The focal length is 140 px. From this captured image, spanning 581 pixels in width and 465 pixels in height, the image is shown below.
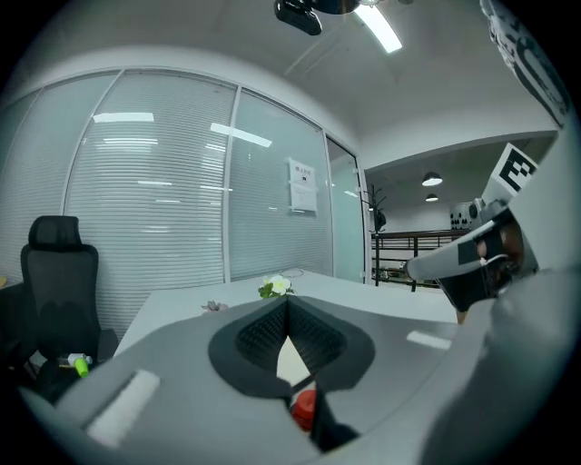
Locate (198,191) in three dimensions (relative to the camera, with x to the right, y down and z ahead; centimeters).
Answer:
(-53.1, -23.5, 70.8)

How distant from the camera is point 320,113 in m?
1.549

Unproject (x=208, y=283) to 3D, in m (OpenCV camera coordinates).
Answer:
(-0.472, 0.315, 0.713)

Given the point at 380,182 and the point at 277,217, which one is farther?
the point at 380,182

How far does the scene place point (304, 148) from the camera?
50.52 inches

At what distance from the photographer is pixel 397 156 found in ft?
5.617

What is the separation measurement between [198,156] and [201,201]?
293 mm

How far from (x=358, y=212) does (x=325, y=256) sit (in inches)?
43.06

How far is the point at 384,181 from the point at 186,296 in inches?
136.00

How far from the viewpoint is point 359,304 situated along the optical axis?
46.8 centimetres

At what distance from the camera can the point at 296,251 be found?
1.138 metres

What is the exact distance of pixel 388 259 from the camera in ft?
6.599

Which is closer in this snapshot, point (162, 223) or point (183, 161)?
point (162, 223)

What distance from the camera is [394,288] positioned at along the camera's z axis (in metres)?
0.556

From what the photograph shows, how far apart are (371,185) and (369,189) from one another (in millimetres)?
633

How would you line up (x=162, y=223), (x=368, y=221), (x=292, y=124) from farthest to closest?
(x=368, y=221) → (x=292, y=124) → (x=162, y=223)

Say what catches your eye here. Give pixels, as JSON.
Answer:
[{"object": "red cap", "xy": [303, 409]}]

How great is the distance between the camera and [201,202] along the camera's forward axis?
2.358 feet
